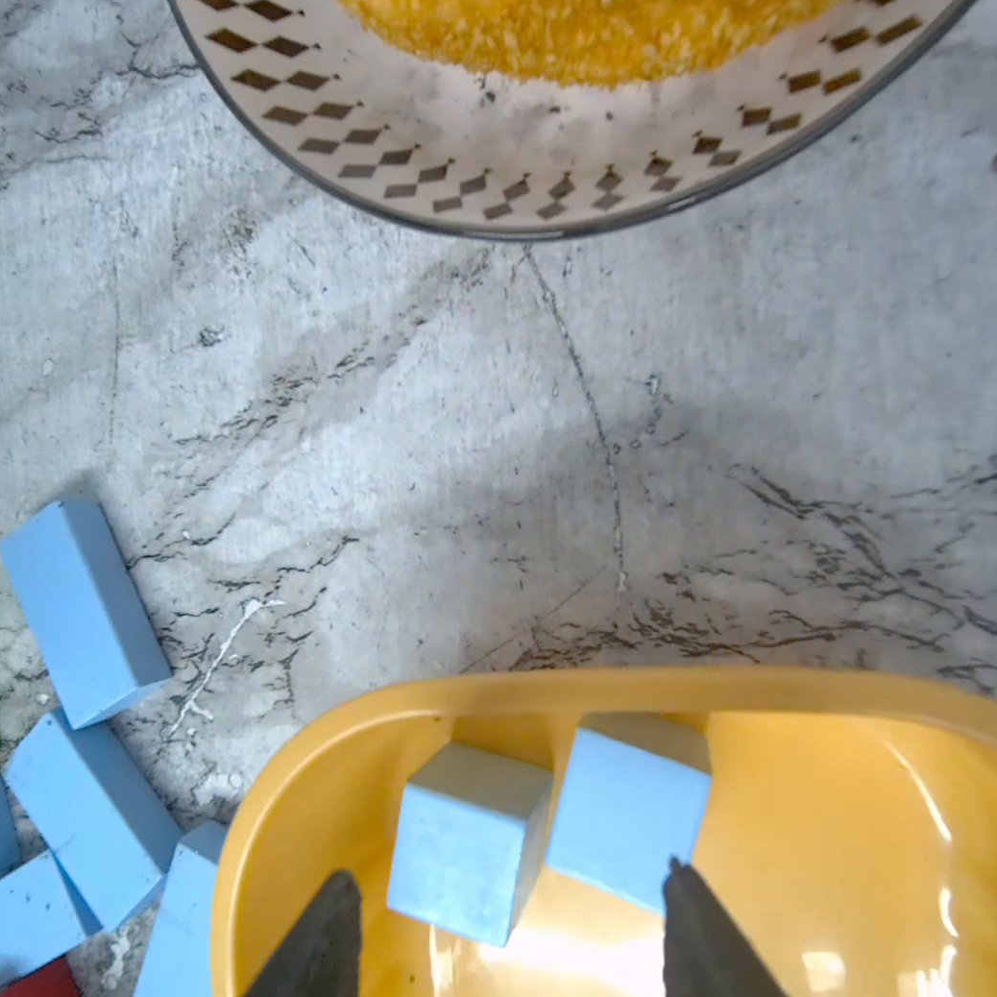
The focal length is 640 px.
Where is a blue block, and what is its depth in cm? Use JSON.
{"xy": [85, 613], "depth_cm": 19.6}
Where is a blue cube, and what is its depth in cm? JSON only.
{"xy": [636, 776], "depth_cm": 13.8}
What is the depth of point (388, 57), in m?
0.170
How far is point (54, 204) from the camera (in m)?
0.216
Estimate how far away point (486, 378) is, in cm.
17.7
